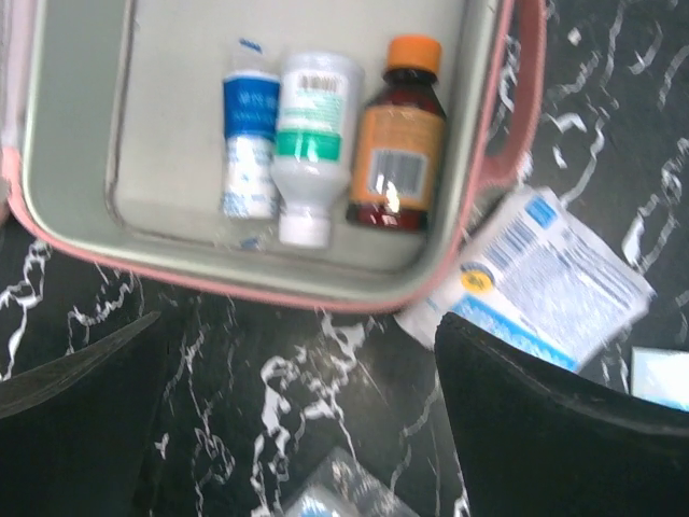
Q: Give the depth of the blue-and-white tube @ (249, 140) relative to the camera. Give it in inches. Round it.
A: 10 inches.
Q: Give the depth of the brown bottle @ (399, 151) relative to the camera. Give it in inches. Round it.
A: 9 inches.
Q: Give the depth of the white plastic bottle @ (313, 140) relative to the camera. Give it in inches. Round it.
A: 10 inches.
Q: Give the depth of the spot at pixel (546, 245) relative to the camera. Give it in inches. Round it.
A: 11 inches.
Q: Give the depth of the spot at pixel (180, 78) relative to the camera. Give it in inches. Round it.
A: 11 inches.
